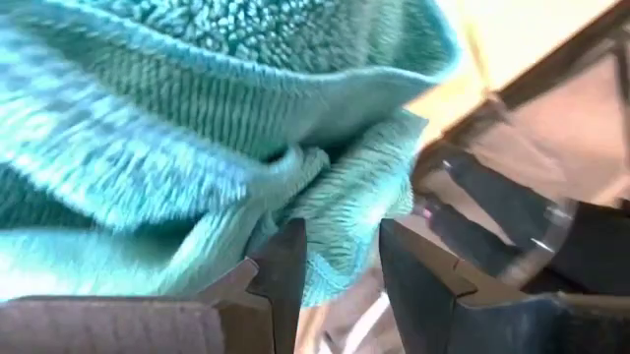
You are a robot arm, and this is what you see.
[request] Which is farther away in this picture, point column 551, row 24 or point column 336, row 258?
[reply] I think point column 551, row 24.
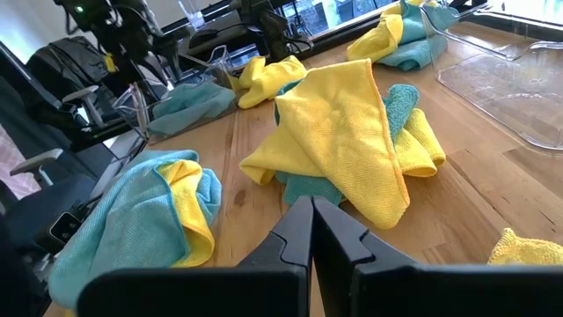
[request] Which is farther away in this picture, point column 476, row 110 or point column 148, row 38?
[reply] I think point column 148, row 38.
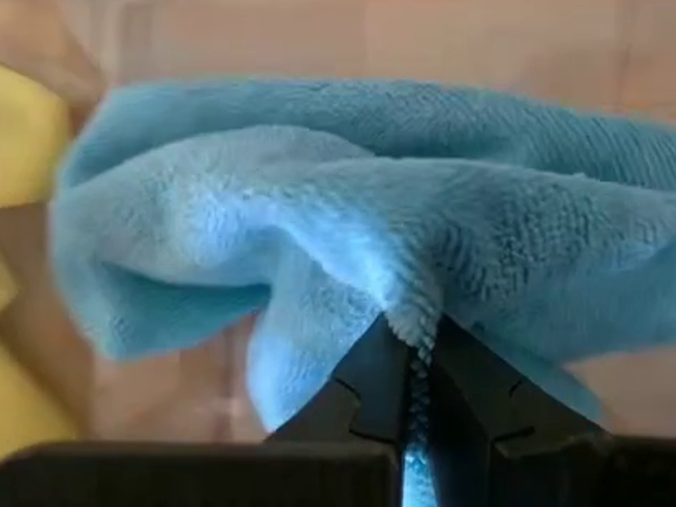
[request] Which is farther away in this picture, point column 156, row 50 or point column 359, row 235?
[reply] I think point column 156, row 50.
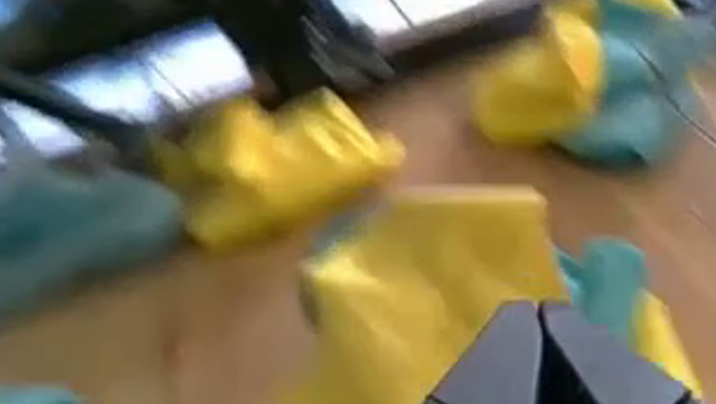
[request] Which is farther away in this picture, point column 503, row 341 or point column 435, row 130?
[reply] I think point column 435, row 130.
